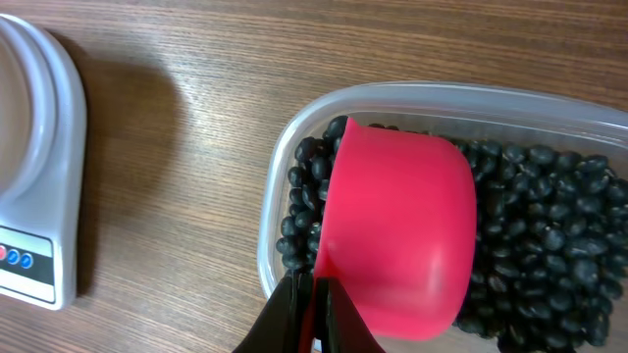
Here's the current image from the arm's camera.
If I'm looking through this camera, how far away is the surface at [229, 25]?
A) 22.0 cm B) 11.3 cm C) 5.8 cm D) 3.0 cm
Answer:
A
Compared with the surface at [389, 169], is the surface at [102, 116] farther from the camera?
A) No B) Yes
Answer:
B
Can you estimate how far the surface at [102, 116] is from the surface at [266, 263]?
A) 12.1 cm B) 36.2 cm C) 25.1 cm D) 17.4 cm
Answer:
D
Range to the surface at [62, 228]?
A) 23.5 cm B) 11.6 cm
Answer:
A
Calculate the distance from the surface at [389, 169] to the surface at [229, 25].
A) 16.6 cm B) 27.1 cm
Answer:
A
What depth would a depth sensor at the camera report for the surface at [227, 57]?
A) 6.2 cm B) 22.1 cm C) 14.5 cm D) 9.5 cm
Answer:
B
